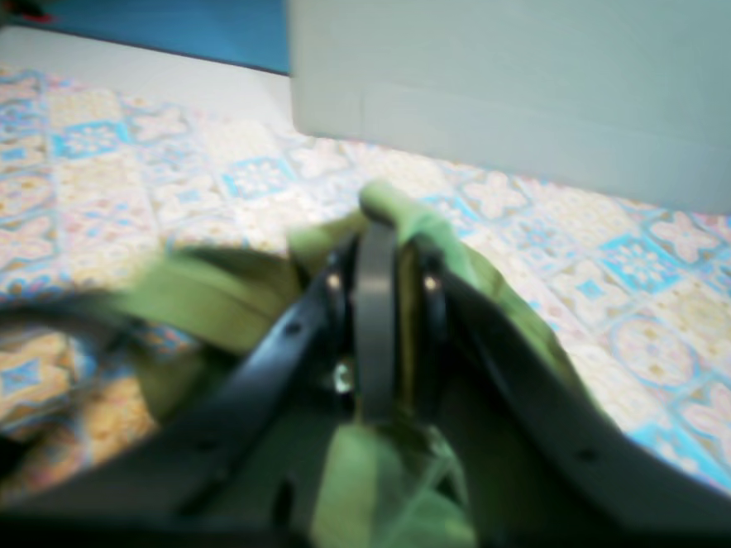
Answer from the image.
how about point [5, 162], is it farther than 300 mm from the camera Yes
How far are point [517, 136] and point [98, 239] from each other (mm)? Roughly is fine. Approximately 489 mm.
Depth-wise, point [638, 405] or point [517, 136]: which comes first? Pretty sure it's point [638, 405].
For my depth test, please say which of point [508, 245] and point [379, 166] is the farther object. Point [379, 166] is farther.
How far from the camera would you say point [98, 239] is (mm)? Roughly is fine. It's 477 mm away.
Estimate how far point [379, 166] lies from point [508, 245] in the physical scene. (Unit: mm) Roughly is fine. approx 195 mm
